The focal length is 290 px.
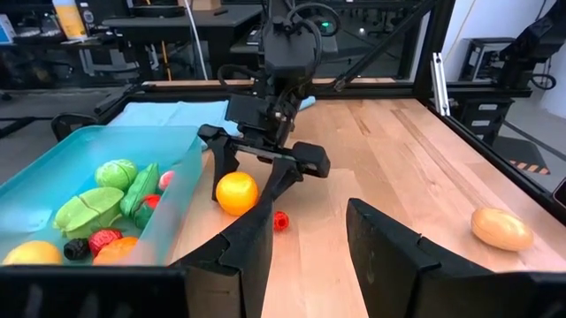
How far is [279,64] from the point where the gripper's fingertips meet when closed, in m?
0.25

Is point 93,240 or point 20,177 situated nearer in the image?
point 93,240

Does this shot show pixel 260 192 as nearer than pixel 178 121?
Yes

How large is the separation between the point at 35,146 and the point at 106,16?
44.13 inches

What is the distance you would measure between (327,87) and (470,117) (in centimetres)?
38.7

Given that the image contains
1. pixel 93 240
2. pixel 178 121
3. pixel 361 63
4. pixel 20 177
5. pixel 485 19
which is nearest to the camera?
pixel 93 240

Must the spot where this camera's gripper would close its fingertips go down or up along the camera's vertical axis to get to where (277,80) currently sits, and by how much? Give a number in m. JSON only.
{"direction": "up", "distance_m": 0.121}

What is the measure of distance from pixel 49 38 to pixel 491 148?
7.125 feet

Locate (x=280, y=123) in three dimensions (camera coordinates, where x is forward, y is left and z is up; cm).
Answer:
(36.6, 0.6, 4.9)

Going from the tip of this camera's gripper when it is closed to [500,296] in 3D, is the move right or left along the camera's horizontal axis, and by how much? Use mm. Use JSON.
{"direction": "right", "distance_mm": 19}

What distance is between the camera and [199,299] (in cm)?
3.9

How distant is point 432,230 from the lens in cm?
34.2

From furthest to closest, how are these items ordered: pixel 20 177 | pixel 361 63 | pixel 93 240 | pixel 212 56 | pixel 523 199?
pixel 212 56, pixel 361 63, pixel 523 199, pixel 20 177, pixel 93 240

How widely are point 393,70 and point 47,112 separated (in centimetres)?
369.8

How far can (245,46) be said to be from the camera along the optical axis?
96.2 cm

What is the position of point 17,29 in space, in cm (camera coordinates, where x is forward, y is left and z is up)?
(170.8, 161.2, 79.6)

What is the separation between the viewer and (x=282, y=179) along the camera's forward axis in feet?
1.16

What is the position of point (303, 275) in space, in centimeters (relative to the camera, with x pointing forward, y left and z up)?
(28.9, -1.8, -11.5)

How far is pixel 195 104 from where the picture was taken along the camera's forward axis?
0.67 metres

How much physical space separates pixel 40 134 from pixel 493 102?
2.96 meters

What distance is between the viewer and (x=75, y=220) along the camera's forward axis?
0.992 feet

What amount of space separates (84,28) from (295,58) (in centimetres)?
204.8

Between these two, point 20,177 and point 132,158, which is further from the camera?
point 132,158

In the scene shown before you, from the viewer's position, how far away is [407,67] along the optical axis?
349.6 cm

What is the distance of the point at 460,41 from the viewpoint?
3.14 metres

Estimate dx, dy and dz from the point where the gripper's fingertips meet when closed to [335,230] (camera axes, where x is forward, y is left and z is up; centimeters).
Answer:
(23.2, -4.9, -6.3)

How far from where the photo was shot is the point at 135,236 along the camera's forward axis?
320 mm
